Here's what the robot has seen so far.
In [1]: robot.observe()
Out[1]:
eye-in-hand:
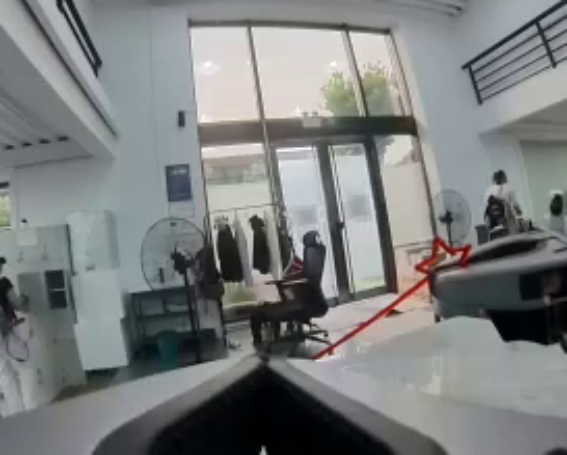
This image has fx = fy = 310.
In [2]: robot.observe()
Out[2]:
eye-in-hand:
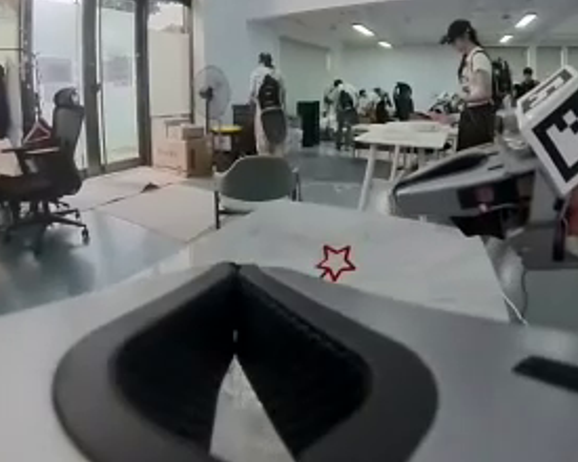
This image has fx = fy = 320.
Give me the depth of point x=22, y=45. Looks like 6.9 ft.
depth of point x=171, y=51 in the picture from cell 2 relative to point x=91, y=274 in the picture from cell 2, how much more It's 6.6 ft deeper.
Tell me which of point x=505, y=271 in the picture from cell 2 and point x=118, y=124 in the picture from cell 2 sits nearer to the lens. The nearer one is point x=505, y=271 in the picture from cell 2.
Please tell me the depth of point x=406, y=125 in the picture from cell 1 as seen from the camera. Point x=406, y=125 in the picture from cell 1 sits about 16.1 ft away.
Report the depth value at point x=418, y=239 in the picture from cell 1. 15.8 ft from the camera.
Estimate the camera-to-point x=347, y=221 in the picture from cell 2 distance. I'd estimate 3.2 ft.
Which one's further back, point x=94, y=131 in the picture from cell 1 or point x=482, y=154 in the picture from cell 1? Point x=482, y=154 in the picture from cell 1 is further away.
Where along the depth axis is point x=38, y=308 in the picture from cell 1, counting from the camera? The depth is 8.8 ft.
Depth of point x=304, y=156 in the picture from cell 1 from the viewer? The depth is 14.6 ft.
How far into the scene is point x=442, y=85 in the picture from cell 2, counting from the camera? It's roughly 19.1 ft from the lens.
